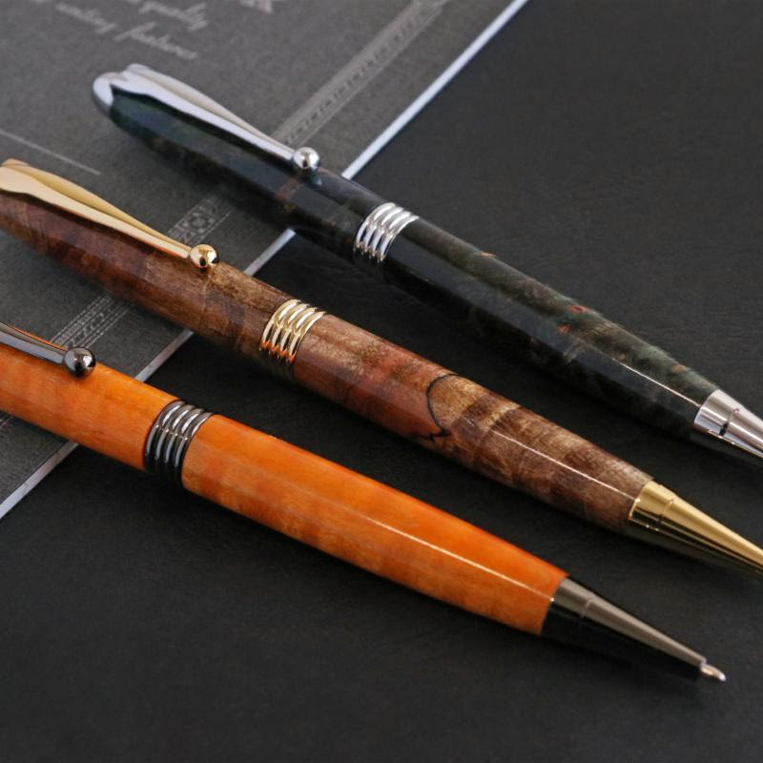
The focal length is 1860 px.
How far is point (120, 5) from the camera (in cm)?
33.5
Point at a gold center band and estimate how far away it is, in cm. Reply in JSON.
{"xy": [287, 333], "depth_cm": 26.6}
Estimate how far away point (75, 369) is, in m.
0.258
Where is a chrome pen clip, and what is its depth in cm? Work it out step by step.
Pixel: (197, 110)
Edge pixels: (100, 75), (319, 163)
Apparent size = sqrt((319 - 100)^2 + (163 - 75)^2) = 236 px
True size: about 3.8 cm
Distance = focal length * true size / apparent size = 1860 * 3.8 / 236 = 29.9 cm
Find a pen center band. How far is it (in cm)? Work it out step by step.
Pixel: (172, 440)
Edge pixels: (157, 476), (187, 403)
Apparent size = sqrt((187 - 157)^2 + (476 - 403)^2) = 79 px
True size: about 1.1 cm
Distance = focal length * true size / apparent size = 1860 * 1.1 / 79 = 25.9 cm
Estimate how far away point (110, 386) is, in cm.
25.9
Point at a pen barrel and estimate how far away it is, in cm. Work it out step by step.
Pixel: (440, 273)
Edge pixels: (115, 101), (697, 411)
Apparent size = sqrt((697 - 115)^2 + (411 - 101)^2) = 659 px
True size: about 9.7 cm
Distance = focal length * true size / apparent size = 1860 * 9.7 / 659 = 27.4 cm
